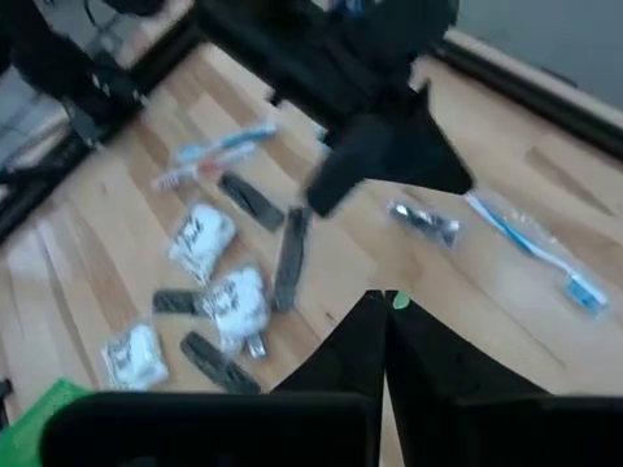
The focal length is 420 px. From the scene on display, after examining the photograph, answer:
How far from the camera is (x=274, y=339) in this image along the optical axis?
0.459 metres

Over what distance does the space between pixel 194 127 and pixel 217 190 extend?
13.2 cm

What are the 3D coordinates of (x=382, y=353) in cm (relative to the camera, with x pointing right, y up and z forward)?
(1.2, -2.0, 7.0)

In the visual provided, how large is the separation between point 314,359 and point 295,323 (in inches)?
15.56

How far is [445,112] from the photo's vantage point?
1.541 feet

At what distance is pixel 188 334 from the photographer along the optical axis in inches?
20.08

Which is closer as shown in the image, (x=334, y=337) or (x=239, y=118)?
(x=334, y=337)

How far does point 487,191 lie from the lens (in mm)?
415

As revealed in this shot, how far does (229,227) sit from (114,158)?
30.1 cm

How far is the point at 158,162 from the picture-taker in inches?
25.66

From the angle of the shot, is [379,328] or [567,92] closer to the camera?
[379,328]

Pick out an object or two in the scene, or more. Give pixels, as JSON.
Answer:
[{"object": "clear-wrapped blue toothbrush", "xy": [532, 247]}]

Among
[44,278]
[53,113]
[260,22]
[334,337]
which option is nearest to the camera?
[334,337]

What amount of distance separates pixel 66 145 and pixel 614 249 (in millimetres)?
798

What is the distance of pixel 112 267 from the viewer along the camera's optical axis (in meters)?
0.612

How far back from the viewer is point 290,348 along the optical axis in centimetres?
44.8

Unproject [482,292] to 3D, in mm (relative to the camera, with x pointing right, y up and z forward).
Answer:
(160, -55, 383)

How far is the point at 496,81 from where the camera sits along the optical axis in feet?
1.457
